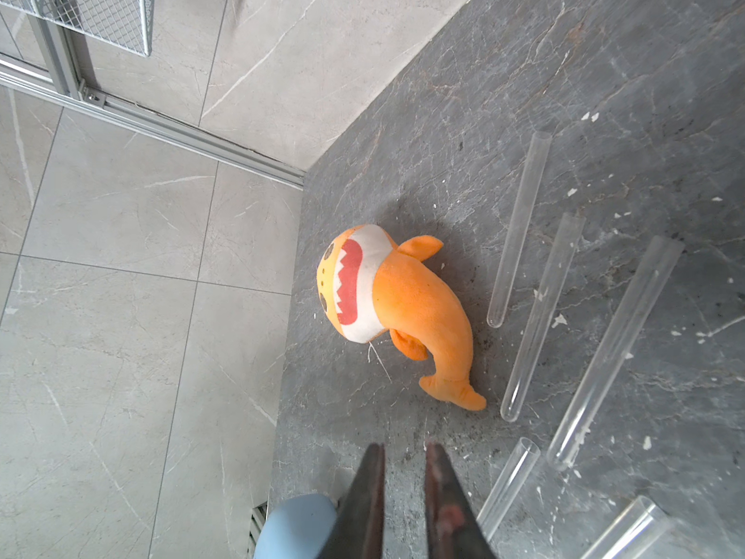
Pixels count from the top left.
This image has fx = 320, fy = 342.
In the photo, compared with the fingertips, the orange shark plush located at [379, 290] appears higher.
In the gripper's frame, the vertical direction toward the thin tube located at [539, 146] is up.
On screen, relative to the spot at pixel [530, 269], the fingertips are lower.
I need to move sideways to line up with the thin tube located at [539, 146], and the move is 103 millimetres to the right.
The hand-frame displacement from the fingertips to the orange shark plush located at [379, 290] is 29 millimetres to the left, 54 millimetres down and 194 millimetres forward.
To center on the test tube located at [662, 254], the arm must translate right.
